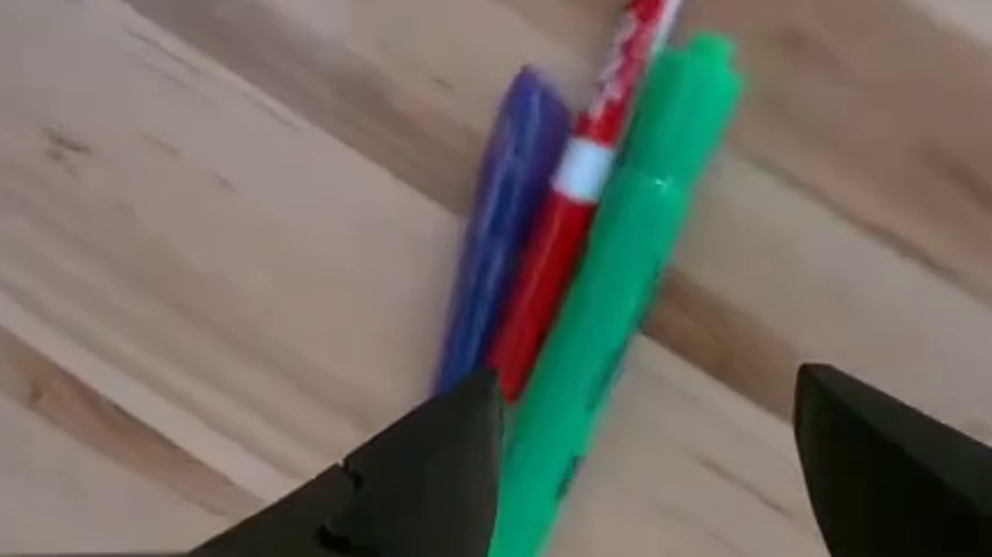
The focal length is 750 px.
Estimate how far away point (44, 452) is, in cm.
19.2
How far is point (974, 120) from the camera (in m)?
0.15
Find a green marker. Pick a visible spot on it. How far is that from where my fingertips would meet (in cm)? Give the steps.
Where the fingertips would meet: pixel (656, 396), depth: about 10.9 cm
Green marker: pixel (693, 84), depth: about 14.7 cm
Forward = object depth - fingertip depth = 14.7 - 10.9 = 3.8 cm
Right of the fingertips: about 1.1 cm
Down from the fingertips: about -5.5 cm
Straight-line distance = sqrt(forward^2 + right^2 + down^2) = sqrt(3.8^2 + 1.1^2 + (-5.5)^2) = 6.8 cm
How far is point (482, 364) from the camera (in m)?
0.17
